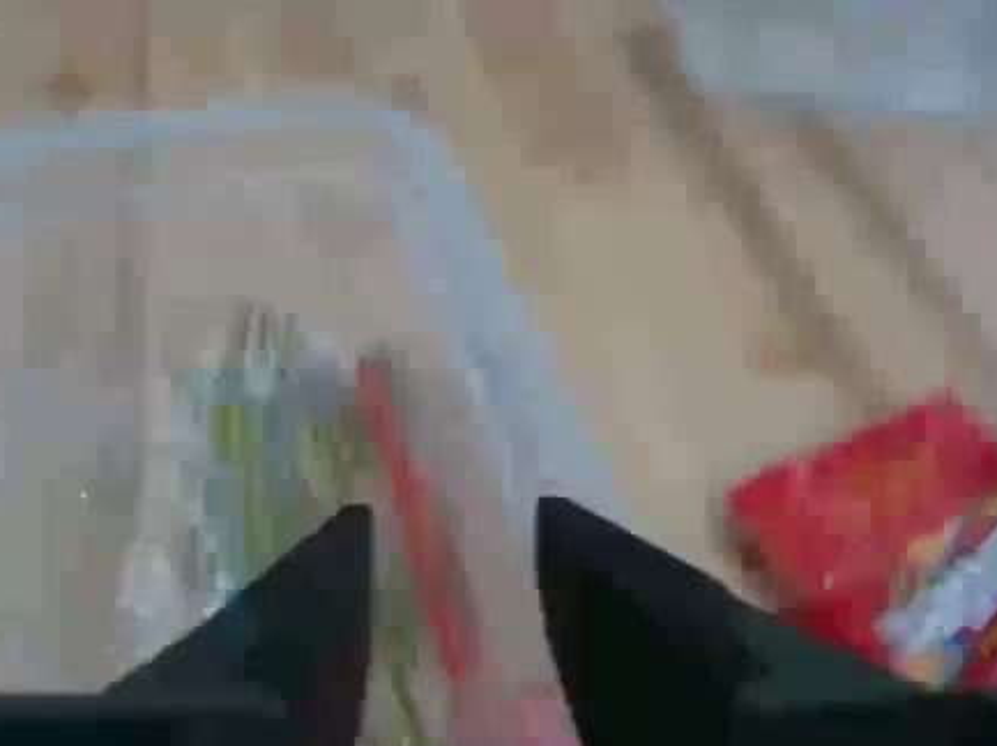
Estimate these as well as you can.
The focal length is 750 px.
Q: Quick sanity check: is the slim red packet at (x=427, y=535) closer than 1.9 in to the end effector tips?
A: No.
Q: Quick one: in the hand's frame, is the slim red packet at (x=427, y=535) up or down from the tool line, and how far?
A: Down by 1.8 in.
